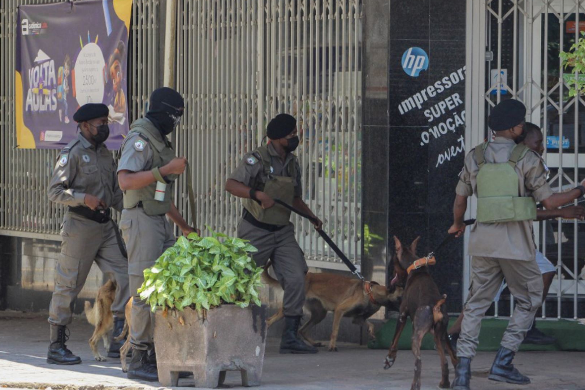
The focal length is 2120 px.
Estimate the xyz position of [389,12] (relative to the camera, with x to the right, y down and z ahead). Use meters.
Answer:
(0.82, -1.53, 17.83)

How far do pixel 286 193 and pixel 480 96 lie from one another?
1888 millimetres

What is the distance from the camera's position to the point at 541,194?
13719mm

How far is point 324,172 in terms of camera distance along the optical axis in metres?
19.1

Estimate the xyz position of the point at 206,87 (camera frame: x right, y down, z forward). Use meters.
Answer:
(-0.86, -1.06, 21.02)

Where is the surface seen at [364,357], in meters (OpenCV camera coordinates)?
(0.59, 1.32, 17.21)

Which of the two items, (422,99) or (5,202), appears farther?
(5,202)

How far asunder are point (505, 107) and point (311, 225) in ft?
18.2

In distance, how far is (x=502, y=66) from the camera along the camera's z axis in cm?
1843

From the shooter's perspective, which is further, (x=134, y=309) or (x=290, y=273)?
(x=290, y=273)

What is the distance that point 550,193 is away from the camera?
543 inches

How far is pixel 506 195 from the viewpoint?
13.7 metres

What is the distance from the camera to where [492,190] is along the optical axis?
13765 millimetres

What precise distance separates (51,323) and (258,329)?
122 inches

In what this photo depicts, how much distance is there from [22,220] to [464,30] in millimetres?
7761

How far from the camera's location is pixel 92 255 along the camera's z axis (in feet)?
54.9

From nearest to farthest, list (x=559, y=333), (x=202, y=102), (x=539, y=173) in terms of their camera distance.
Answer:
1. (x=539, y=173)
2. (x=559, y=333)
3. (x=202, y=102)

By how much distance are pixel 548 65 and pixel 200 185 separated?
4.26 m

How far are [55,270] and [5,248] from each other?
129cm

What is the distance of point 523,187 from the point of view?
45.3 ft

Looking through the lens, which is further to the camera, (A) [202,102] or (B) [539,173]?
(A) [202,102]

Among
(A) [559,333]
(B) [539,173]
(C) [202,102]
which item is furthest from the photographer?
(C) [202,102]

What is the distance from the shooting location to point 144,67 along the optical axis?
21.8 metres
